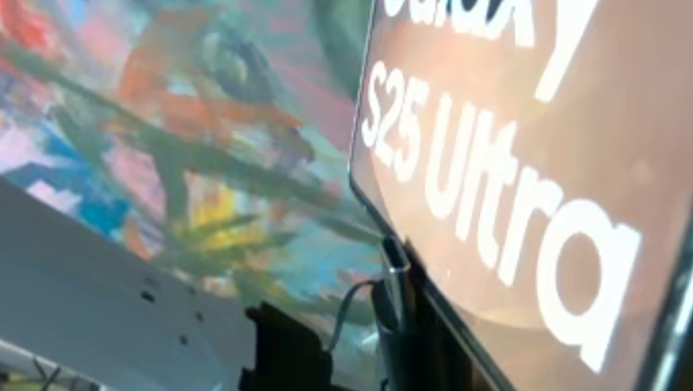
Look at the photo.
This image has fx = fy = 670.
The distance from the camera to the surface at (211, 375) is 13 in.
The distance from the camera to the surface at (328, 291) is 55 in.
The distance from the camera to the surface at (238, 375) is 14 in.
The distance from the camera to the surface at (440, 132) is 3 in.
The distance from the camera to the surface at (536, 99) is 2 in.
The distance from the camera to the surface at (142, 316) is 13 in.
